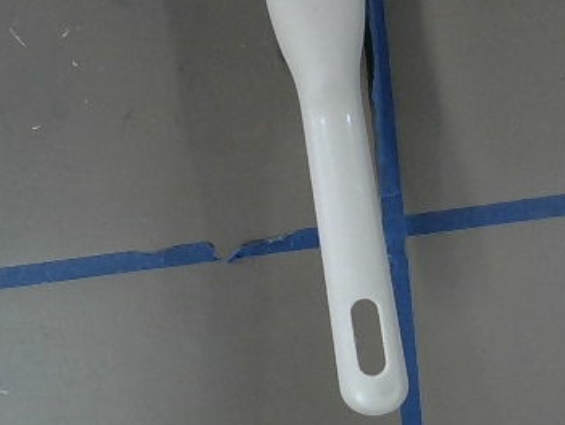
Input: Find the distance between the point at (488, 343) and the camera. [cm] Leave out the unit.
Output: 36
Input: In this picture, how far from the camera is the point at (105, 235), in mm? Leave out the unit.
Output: 346
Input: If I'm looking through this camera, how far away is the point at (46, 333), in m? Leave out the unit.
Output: 0.35
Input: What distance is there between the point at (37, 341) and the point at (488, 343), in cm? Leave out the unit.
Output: 22
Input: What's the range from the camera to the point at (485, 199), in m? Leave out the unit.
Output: 0.35
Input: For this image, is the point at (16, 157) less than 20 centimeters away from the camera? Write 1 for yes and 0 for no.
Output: 0
